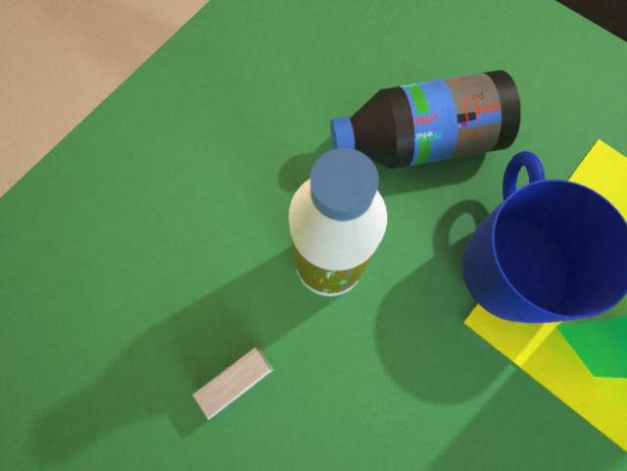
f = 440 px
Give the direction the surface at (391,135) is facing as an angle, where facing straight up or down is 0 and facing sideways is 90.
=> ~48 deg
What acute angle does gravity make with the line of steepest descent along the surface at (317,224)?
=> ~23 deg
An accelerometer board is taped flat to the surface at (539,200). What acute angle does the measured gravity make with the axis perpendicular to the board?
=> ~88 deg
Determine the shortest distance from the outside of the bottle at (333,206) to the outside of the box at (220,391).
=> ~6 cm
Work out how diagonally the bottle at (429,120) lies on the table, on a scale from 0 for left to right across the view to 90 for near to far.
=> ~11 deg
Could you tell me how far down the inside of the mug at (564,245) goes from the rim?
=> ~7 cm
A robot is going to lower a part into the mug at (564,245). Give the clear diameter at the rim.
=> ~9 cm
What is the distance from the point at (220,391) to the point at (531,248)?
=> ~26 cm
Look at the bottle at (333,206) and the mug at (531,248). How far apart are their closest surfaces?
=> ~7 cm
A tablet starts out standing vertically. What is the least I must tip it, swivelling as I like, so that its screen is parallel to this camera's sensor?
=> ~74 deg
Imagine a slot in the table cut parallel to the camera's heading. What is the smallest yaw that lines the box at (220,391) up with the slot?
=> ~52 deg
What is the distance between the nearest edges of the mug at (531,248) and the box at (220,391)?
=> ~16 cm
